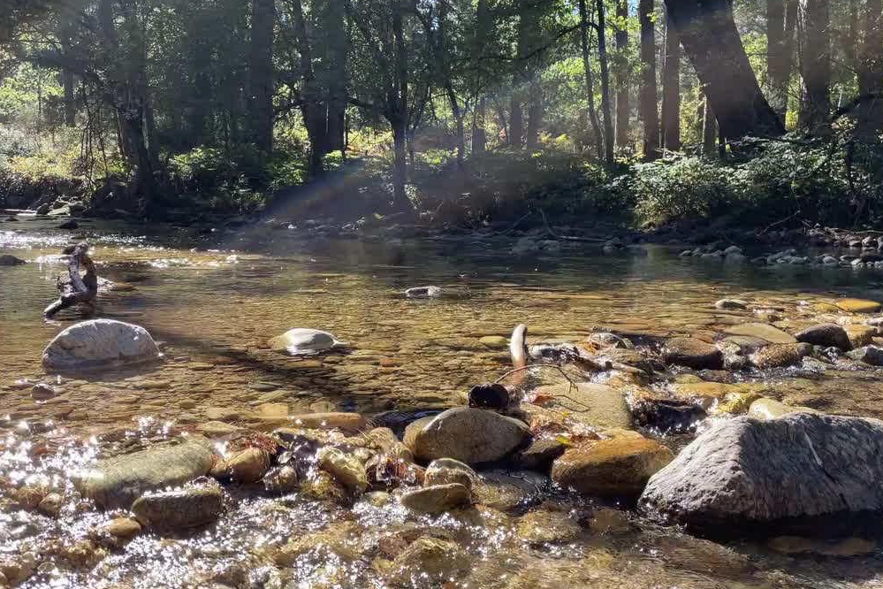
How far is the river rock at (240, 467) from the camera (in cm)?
386.3
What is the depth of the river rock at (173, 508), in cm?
339.8
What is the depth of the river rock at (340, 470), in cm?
385.0
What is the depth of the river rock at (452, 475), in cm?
384.4
